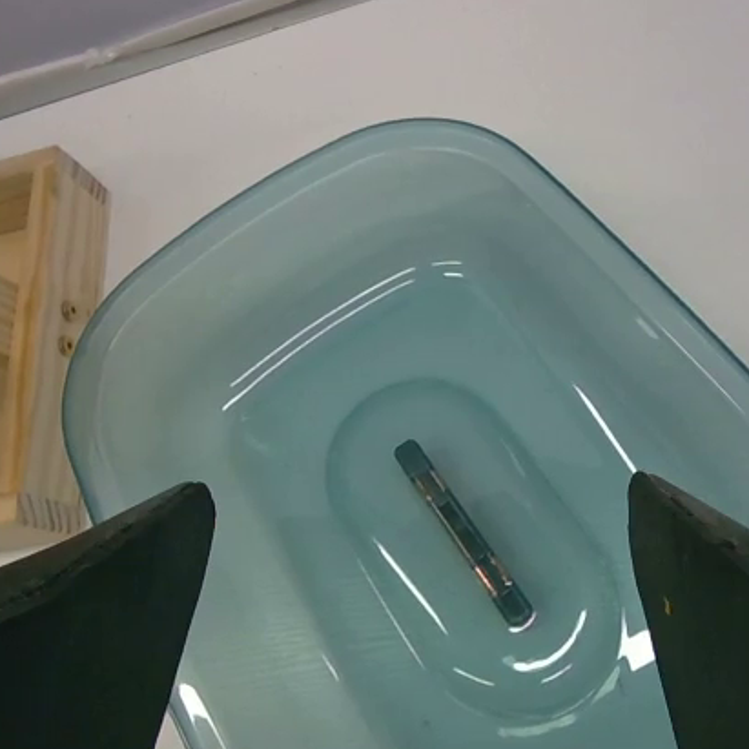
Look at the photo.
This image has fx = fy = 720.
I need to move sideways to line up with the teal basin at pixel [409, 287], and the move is 0.013m left.
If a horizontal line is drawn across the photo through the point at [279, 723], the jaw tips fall above it.
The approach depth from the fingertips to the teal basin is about 0.226m.
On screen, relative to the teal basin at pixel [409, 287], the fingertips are lower.
